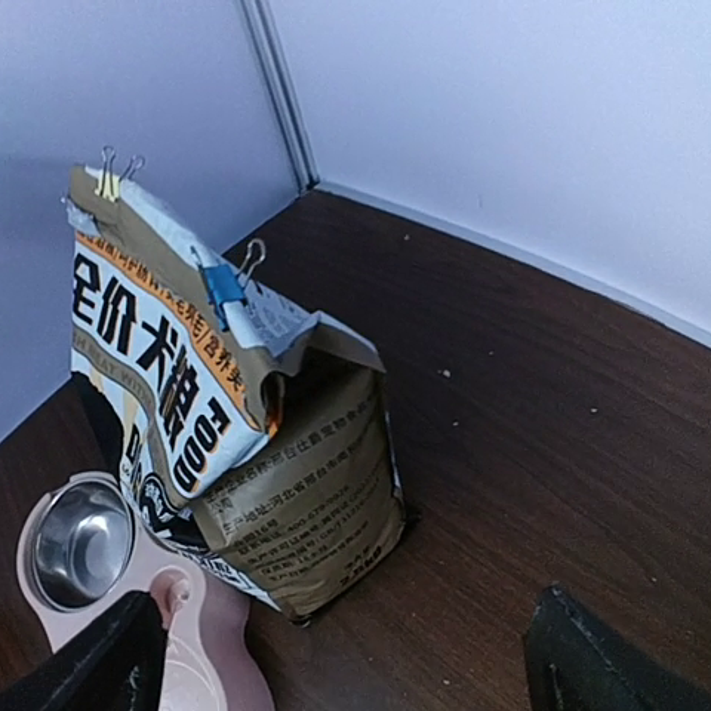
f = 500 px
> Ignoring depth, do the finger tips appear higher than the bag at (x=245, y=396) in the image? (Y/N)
N
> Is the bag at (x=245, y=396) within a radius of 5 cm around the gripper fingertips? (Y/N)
N
